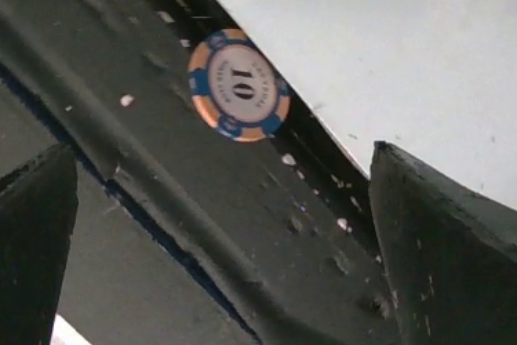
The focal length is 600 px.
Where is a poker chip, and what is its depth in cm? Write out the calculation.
Position in the image: (241, 97)
Opposite edges: (200, 45), (269, 132)
Size in pixels = sqrt((269 - 200)**2 + (132 - 45)**2) = 111 px
Physical size ~ 3.9 cm
Depth = focal length * physical size / size in pixels = 600 * 3.9 / 111 = 21.1 cm
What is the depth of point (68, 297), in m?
0.24
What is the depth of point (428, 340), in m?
0.11
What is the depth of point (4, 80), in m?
0.21
